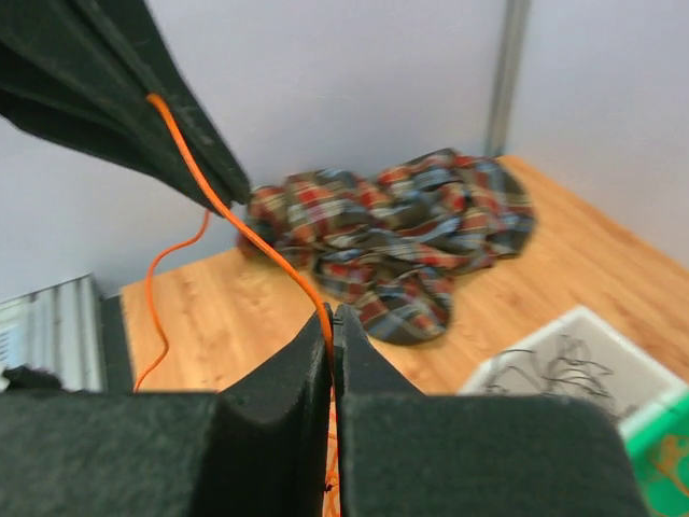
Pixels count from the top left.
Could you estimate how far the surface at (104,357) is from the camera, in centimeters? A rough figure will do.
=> 58 centimeters
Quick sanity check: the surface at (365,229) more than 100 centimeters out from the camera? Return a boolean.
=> false
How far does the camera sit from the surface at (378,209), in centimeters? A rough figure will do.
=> 64 centimeters
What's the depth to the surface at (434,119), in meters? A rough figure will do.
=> 0.78 meters
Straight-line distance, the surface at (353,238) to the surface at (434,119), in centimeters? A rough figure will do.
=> 31 centimeters
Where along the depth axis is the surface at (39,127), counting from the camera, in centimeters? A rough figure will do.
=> 15 centimeters
